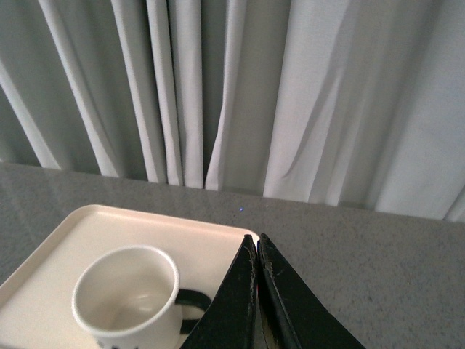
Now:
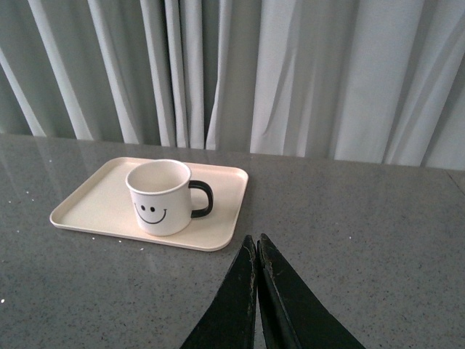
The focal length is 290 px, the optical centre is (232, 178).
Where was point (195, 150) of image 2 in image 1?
[191, 191]
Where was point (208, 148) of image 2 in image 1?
[208, 188]
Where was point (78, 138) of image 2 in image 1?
[43, 166]
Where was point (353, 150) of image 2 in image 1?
[405, 202]
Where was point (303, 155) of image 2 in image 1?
[335, 203]
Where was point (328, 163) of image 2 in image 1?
[368, 215]
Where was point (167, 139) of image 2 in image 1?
[155, 174]
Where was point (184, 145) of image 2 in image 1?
[177, 183]
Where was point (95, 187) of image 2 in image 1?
[49, 257]
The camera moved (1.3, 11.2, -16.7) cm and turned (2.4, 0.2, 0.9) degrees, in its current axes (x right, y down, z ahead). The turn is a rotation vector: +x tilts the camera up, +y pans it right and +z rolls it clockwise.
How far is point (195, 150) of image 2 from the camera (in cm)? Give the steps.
Same point in image 1: (191, 191)
Lens distortion: small
With the camera's turn undone = (191, 191) rotated by (-2.4, -0.2, -0.9) degrees = (190, 204)
Parallax in y = 204 - 150 = 54 px
Pixels from centre = 204 - 178 = 26 px
Depth = (focal length * move down - pixels from centre * move ahead) / parallax = (290 * 11.2 - 26 * (-16.7)) / 54 = (3248 - (-434.2)) / 54 = 3682.2 / 54 = 68.2 cm
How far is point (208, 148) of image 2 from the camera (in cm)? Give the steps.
Same point in image 1: (208, 188)
Lens distortion: small
With the camera's turn undone = (208, 188) rotated by (-2.4, -0.2, -0.9) degrees = (207, 201)
Parallax in y = 201 - 148 = 53 px
Pixels from centre = 201 - 178 = 23 px
Depth = (focal length * move down - pixels from centre * move ahead) / parallax = (290 * 11.2 - 23 * (-16.7)) / 53 = (3248 - (-384.1)) / 53 = 3632.1 / 53 = 68.5 cm
